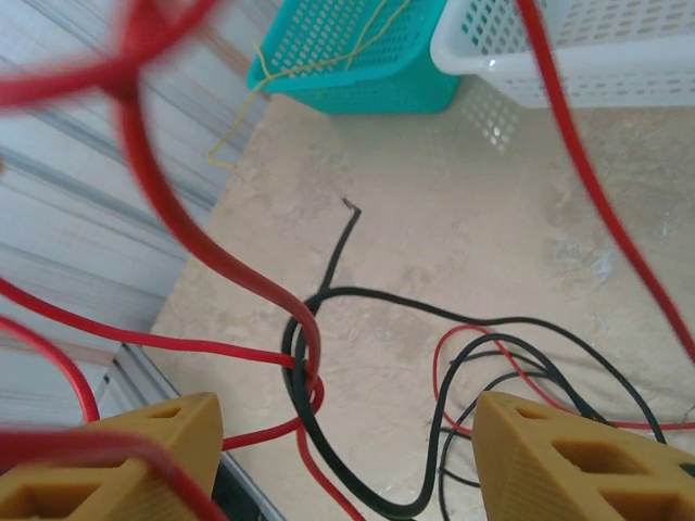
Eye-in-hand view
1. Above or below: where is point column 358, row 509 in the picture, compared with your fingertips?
In the picture, point column 358, row 509 is below the fingertips.
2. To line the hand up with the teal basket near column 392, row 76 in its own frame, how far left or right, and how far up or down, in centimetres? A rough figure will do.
It's 4 cm right and 5 cm up in the gripper's frame.
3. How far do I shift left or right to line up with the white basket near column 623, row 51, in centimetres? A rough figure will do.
That's 15 cm right.
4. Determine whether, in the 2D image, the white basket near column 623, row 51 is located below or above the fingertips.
In the 2D image, the white basket near column 623, row 51 is above the fingertips.
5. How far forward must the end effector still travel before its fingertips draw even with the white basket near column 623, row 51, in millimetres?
197 mm.
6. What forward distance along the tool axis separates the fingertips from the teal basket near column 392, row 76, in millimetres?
The teal basket near column 392, row 76 is 321 mm ahead.
